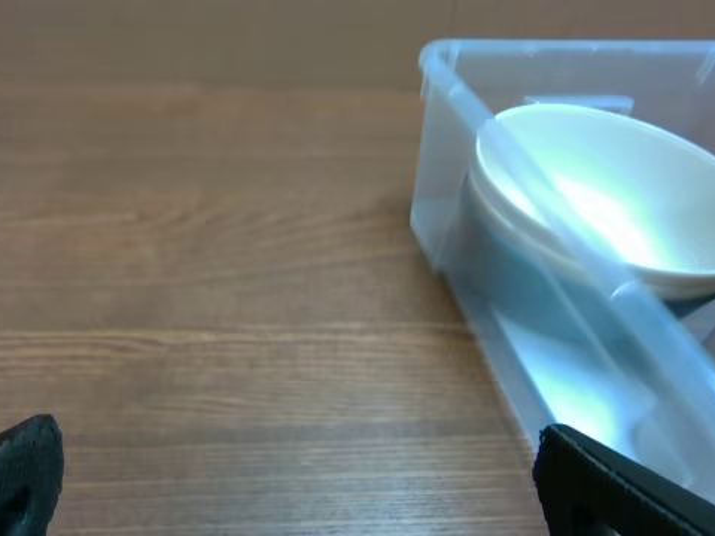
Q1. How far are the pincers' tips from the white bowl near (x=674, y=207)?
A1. 357 millimeters

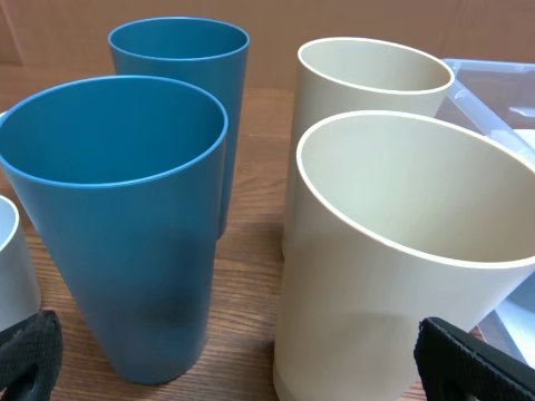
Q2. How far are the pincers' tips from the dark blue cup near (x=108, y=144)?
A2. 131 millimeters

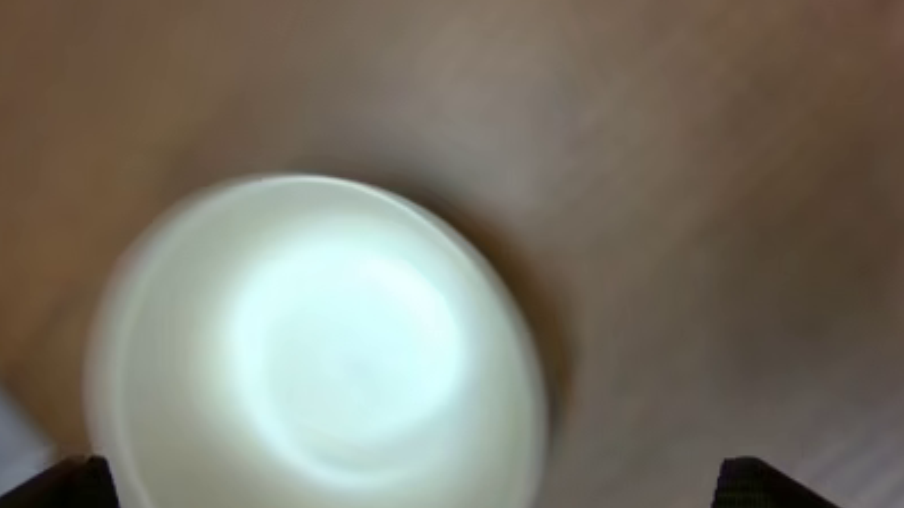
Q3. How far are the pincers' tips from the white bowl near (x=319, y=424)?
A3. 251 millimeters

